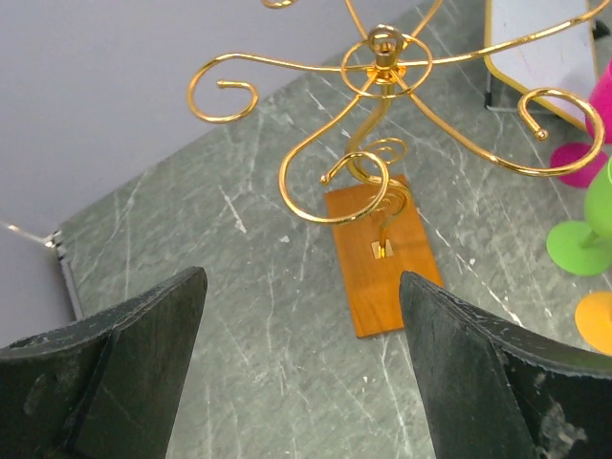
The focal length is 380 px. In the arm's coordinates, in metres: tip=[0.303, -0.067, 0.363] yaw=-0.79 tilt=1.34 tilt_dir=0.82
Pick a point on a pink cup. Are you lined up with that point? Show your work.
Pink cup: at (600, 99)
Where the gripper would land if lowered vertically: (363, 373)
Gap right in the picture ≈ 0.275 m
Gap up in the picture ≈ 0.254 m
Picture right, in the arm's axes = (cos(yaw), sin(yaw)) = (cos(-0.79), sin(-0.79)) = (0.704, -0.710)
Picture up, in the arm's axes = (-sin(yaw), cos(yaw)) = (0.710, 0.704)
Move = gap right · picture right + gap up · picture up = 0.275 · (0.704, -0.710) + 0.254 · (0.710, 0.704) = (0.374, -0.016) m
Goal = tip + move = (0.303, -0.067) + (0.374, -0.016) = (0.677, -0.083) m
Distance to move = √(0.374² + (-0.016)²) = 0.374 m
Lined up (within 0.02 m)? 0.374 ≥ 0.02, so no
